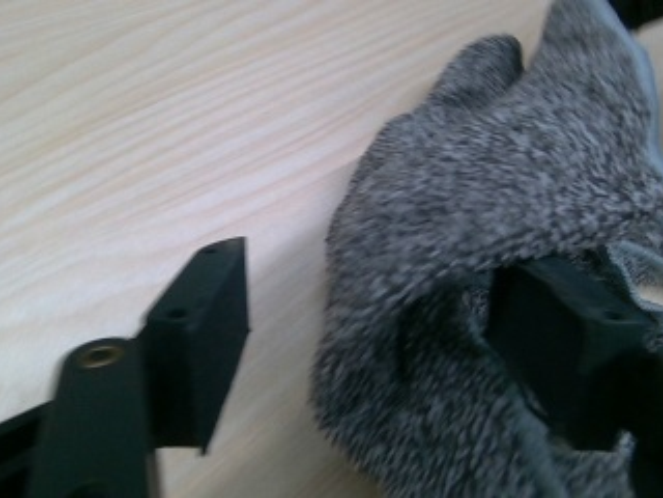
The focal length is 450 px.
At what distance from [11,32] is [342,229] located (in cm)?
19.6

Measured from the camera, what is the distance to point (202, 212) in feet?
0.568

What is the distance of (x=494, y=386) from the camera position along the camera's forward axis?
0.103 m

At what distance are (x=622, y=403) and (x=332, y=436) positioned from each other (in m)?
0.062

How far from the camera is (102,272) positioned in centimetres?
15.4

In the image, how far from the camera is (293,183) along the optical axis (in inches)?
7.39

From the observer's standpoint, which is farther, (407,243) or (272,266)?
(272,266)

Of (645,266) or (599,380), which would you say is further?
(645,266)

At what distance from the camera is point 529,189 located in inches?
3.71

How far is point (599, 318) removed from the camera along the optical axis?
0.225ft

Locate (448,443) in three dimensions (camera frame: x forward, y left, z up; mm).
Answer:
(101, -26, -44)

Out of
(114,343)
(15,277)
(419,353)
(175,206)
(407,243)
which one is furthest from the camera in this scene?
(175,206)

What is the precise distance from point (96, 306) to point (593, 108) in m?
0.157

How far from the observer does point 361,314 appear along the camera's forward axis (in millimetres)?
90

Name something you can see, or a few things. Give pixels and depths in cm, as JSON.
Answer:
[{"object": "cloth", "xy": [494, 208], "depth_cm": 9.3}]

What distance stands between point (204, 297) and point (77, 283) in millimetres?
99

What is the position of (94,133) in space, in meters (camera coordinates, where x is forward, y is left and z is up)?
(0.182, 0.097, 0.047)

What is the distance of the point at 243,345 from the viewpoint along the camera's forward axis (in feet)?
0.318
